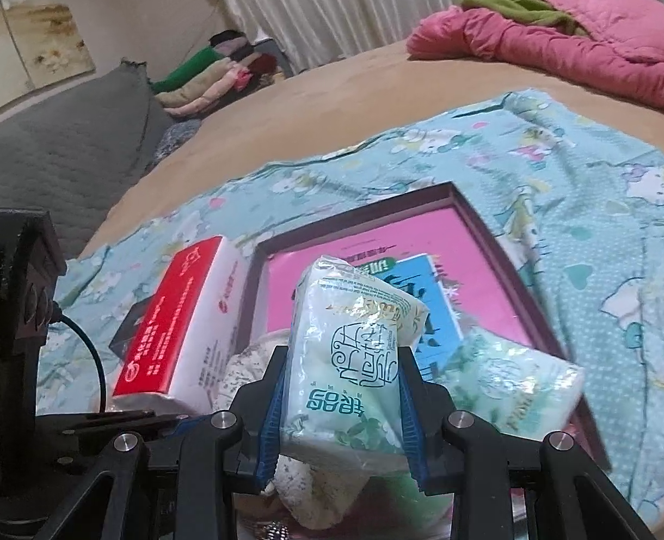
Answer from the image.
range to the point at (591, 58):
41 centimetres
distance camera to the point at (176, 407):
20 centimetres
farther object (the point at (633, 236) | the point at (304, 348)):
The point at (633, 236)
